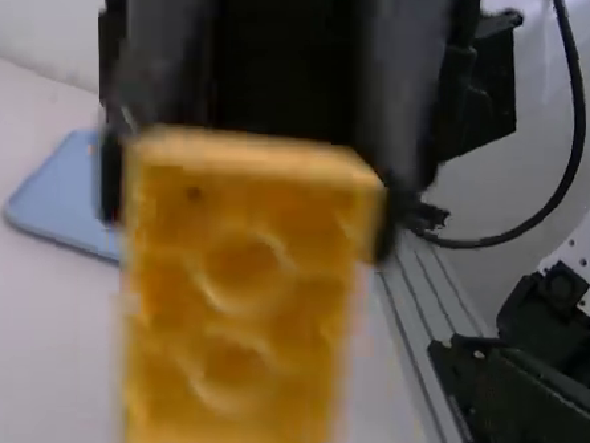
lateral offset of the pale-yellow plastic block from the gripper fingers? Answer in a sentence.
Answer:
That's 0.002 m right.
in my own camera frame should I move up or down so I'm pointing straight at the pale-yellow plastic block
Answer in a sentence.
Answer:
Move up in the image.
